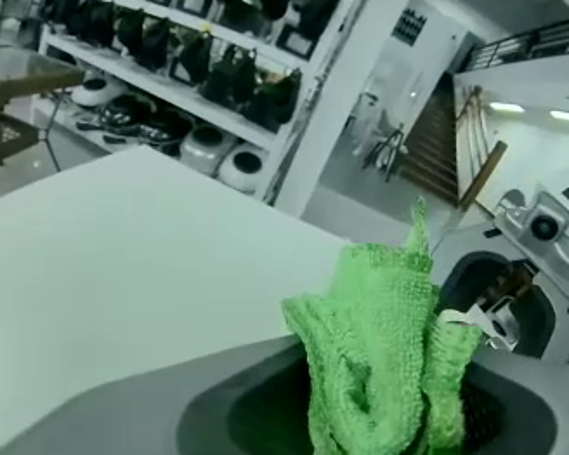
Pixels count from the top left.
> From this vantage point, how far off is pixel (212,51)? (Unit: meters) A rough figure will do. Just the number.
1.2
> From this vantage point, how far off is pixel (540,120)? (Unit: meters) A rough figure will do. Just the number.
3.2
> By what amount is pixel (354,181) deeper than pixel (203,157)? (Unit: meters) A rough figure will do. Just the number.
0.9
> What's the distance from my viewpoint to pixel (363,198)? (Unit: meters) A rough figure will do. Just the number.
2.2
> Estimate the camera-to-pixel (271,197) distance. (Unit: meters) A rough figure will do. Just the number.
2.0
